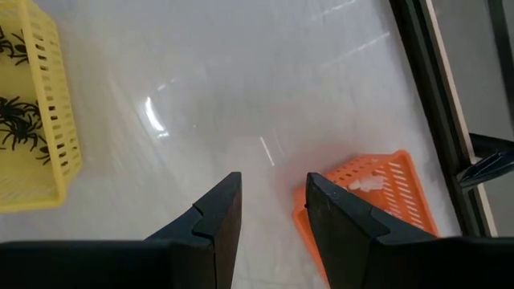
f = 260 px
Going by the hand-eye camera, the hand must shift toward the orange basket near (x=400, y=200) down.
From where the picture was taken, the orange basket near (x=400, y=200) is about 25.9 cm away.
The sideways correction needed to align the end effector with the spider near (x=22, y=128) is 20.7 cm to the left.
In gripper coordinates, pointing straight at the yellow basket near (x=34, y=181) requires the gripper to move down.
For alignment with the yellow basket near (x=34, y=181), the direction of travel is left.
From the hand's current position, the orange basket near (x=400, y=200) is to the right.
